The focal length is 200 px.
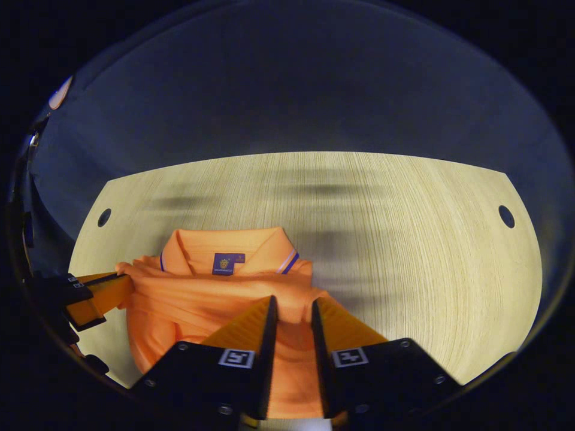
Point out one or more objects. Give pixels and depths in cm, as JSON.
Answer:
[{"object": "shirt", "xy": [204, 293], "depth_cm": 15.8}, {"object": "table", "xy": [414, 251], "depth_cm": 17.9}]

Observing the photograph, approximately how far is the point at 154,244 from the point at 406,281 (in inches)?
12.70

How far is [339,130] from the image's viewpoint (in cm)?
24.9

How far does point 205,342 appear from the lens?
0.07 meters

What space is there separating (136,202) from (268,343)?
1.217ft

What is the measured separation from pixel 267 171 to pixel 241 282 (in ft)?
0.63

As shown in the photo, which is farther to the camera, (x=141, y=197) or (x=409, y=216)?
(x=141, y=197)

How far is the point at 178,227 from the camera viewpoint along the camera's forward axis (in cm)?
24.1

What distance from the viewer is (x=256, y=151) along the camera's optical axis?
307mm

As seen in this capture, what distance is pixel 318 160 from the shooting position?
289 mm

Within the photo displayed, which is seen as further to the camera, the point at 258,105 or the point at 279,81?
the point at 258,105

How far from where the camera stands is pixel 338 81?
16.9cm

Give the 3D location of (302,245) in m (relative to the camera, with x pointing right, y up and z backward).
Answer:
(0.016, -0.037, -0.206)

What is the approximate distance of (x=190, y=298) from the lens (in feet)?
0.52

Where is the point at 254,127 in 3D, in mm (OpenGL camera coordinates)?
(-48, 148, -253)

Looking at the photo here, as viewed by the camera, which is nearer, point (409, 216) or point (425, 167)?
point (409, 216)

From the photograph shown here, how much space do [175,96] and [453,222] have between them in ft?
1.42

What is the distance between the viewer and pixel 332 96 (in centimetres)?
19.1
